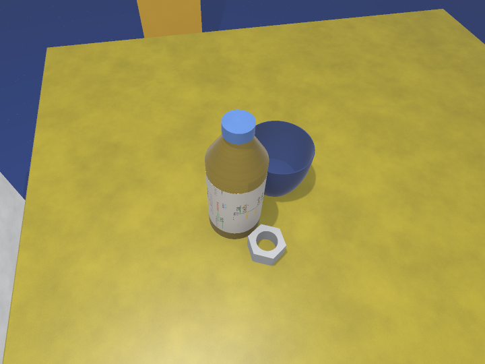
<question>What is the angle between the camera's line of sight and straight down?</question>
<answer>36°</answer>
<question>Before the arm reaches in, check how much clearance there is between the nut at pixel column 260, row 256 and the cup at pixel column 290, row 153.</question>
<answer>1.8 inches</answer>
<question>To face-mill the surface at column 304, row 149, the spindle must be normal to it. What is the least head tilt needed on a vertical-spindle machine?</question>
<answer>84°</answer>
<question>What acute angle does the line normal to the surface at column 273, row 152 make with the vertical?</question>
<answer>70°</answer>
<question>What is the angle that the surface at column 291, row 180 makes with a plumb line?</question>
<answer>3°</answer>
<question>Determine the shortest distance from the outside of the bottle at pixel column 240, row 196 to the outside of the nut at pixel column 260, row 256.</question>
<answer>0.2 inches</answer>
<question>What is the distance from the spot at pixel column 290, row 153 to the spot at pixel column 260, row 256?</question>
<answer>6.2 inches</answer>
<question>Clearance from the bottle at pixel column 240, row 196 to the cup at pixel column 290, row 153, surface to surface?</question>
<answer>0.2 inches</answer>
